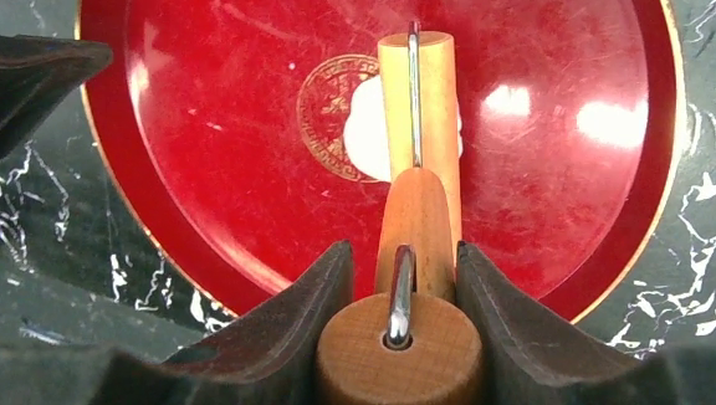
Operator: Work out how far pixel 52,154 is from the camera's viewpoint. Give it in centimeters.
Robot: 37.3
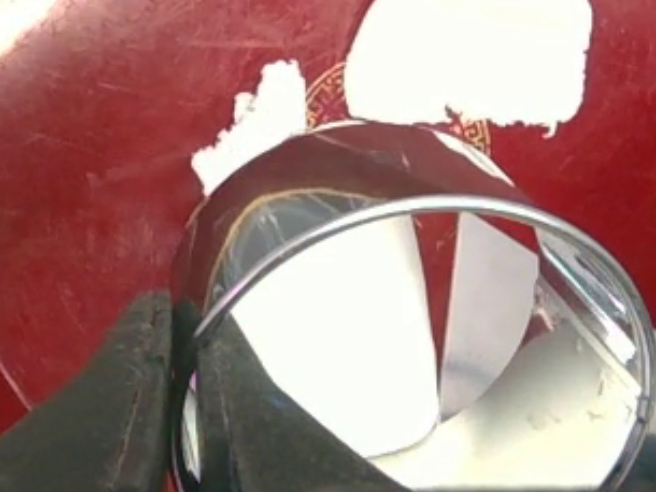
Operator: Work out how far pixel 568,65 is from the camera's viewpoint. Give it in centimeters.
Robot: 31.2
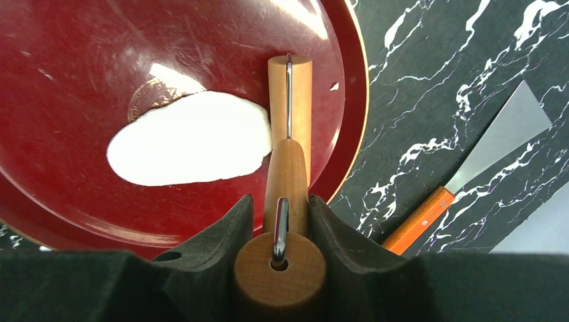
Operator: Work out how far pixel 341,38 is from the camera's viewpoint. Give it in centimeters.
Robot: 21.8
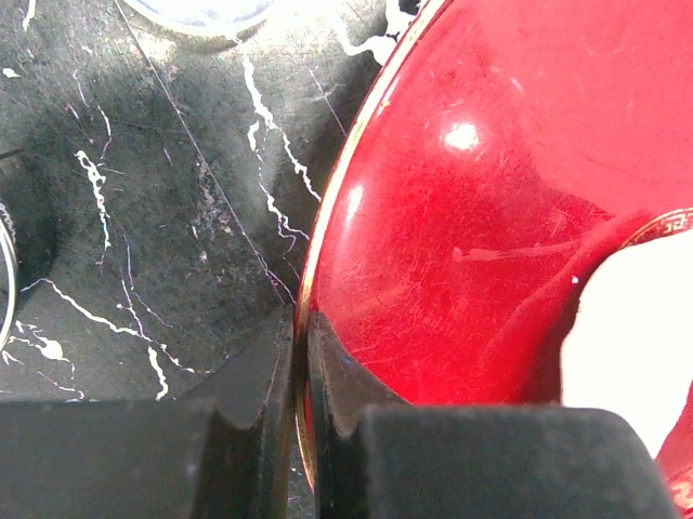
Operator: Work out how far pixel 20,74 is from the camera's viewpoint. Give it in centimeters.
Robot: 10.7
